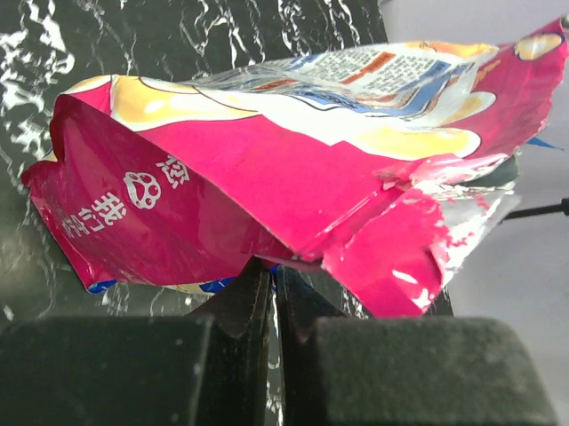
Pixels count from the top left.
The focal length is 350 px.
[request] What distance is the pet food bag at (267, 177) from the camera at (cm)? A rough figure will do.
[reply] Its depth is about 11 cm.
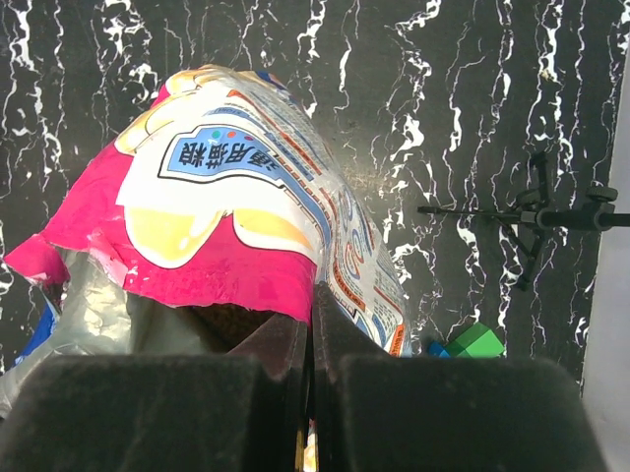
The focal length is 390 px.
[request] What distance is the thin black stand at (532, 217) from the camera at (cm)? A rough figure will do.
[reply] Its depth is about 38 cm.
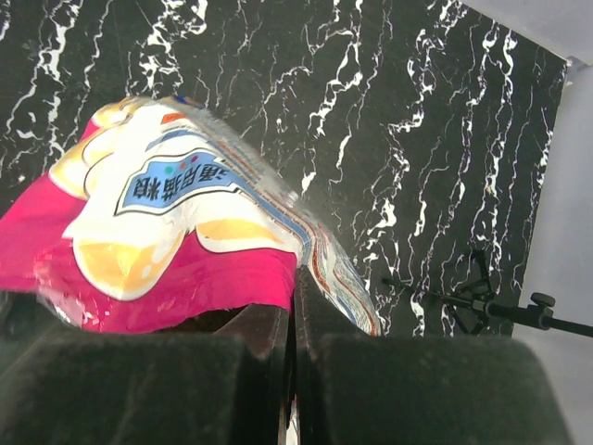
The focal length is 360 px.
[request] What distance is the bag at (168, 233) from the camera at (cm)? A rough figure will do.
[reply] Its depth is about 14 cm.
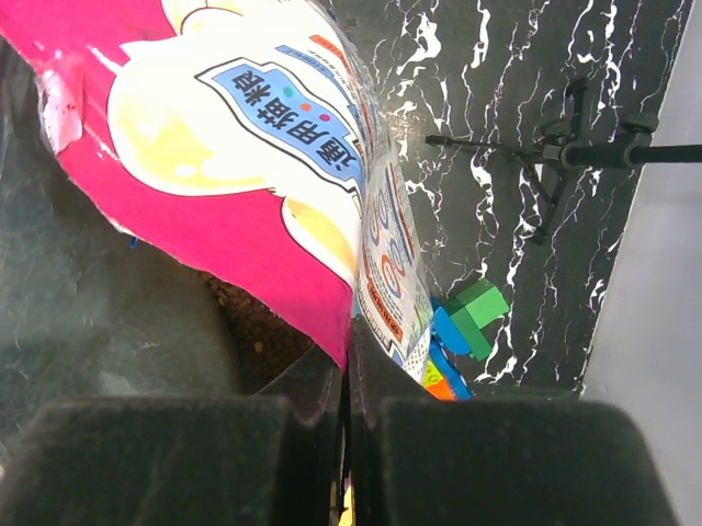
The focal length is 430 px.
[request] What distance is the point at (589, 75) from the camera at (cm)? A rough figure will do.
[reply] Its depth is about 43 cm.
